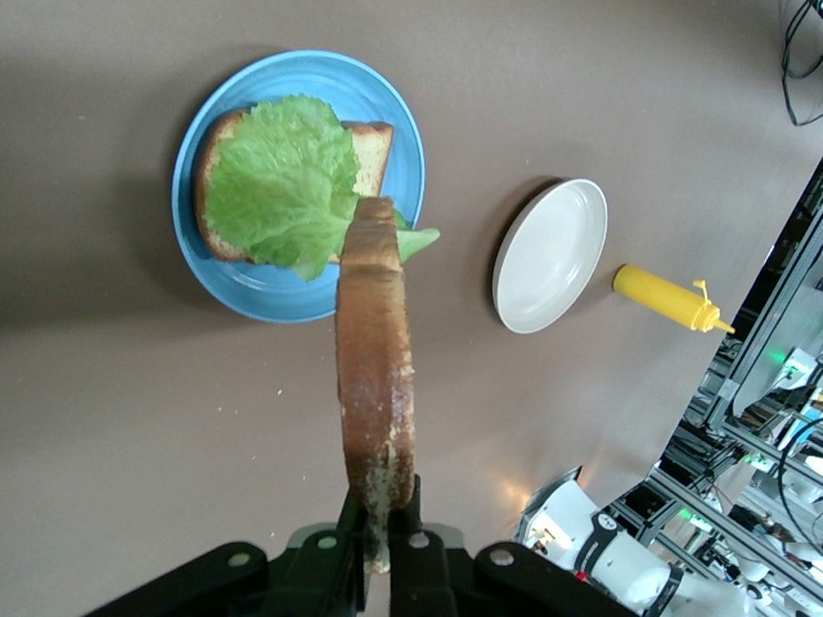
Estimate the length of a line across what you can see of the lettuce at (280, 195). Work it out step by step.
Real size ≈ 11.9 cm
Edges: (258, 262), (313, 98)
Apparent size = √((313 - 258)² + (262 - 98)²) = 173 px
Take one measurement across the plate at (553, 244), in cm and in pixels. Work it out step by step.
Real size ≈ 19.9 cm
Edges: (503, 323), (596, 184)
Apparent size = √((596 - 503)² + (323 - 184)²) = 167 px
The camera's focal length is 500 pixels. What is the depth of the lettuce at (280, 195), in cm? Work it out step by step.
Depth = focal length × real size / apparent size = 500 × 11.9 / 173 = 34.4 cm
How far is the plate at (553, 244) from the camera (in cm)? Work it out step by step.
Depth = focal length × real size / apparent size = 500 × 19.9 / 167 = 59.6 cm
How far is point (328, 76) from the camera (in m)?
0.35
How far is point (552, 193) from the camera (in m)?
0.57
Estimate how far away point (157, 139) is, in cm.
30.6
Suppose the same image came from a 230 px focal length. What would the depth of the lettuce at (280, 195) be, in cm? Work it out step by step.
Depth = focal length × real size / apparent size = 230 × 11.9 / 173 = 15.8 cm
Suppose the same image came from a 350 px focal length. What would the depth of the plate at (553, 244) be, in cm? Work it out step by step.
Depth = focal length × real size / apparent size = 350 × 19.9 / 167 = 41.7 cm
